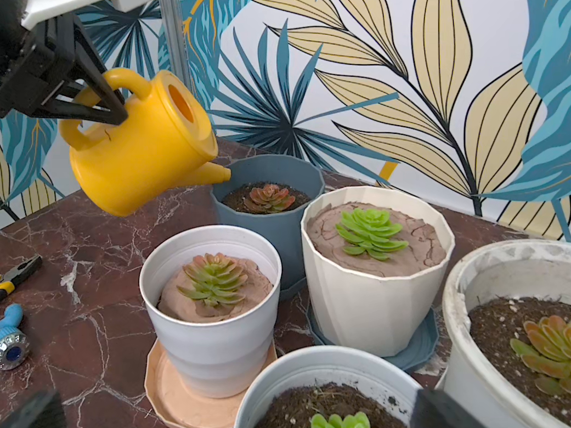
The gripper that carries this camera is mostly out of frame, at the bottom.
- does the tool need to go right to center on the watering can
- no
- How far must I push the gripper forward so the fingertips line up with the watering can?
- 26.3 centimeters along the approach axis.
